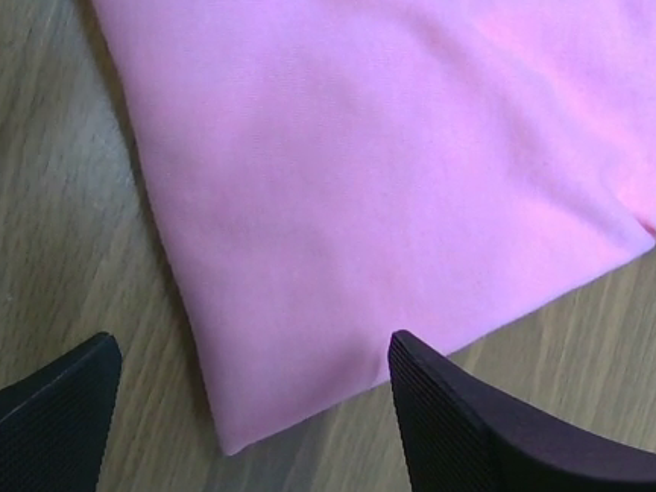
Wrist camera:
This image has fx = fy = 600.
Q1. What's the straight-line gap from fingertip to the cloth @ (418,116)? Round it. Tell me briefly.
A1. roughly 9 cm

